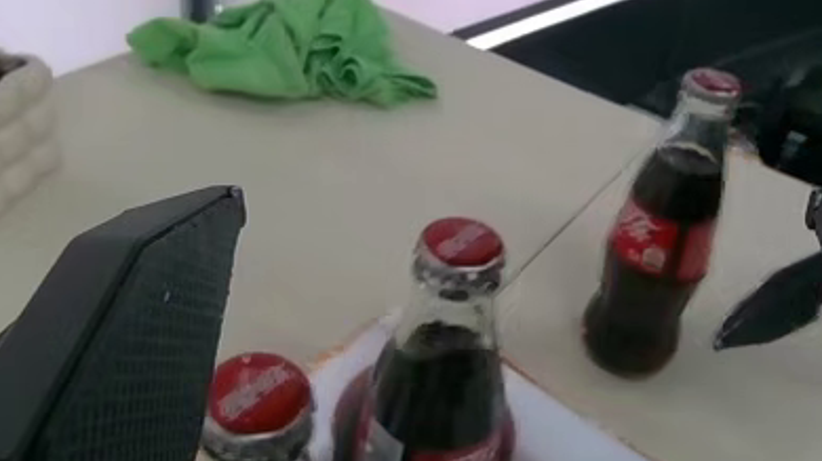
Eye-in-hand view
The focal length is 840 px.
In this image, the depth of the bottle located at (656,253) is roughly 0.431m.
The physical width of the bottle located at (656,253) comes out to 0.046m.
